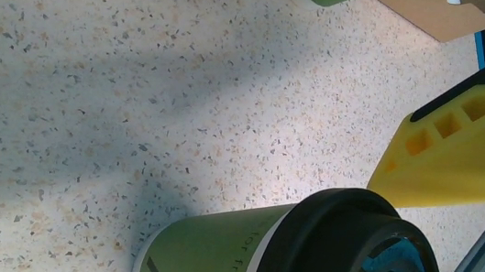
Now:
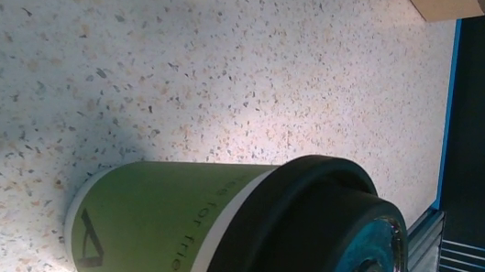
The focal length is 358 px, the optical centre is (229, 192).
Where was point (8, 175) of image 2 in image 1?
[78, 243]
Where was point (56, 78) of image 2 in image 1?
[107, 158]
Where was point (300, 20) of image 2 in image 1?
[311, 69]
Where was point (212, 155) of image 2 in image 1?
[248, 202]
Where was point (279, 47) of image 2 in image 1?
[295, 95]
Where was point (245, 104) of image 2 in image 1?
[272, 152]
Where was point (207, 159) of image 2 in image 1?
[244, 206]
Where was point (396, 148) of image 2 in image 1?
hidden
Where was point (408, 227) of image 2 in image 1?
[471, 246]
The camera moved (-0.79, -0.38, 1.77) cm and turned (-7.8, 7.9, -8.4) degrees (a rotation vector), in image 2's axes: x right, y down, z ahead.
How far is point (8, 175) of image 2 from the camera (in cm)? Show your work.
Match in image 1: (78, 243)
Lens distortion: small
With the camera's turn undone = (78, 243) rotated by (7.8, -7.9, 8.4) degrees = (14, 168)
Parallax in y = 168 - 175 = -7 px, too small to triangulate
Estimated depth ≈ 13.7 cm
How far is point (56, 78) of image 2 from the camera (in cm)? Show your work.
Match in image 1: (107, 158)
Lens distortion: small
With the camera's turn undone = (107, 158) rotated by (7.8, -7.9, 8.4) degrees = (55, 81)
Parallax in y = 81 - 78 = 3 px, too small to triangulate
Estimated depth ≈ 14.3 cm
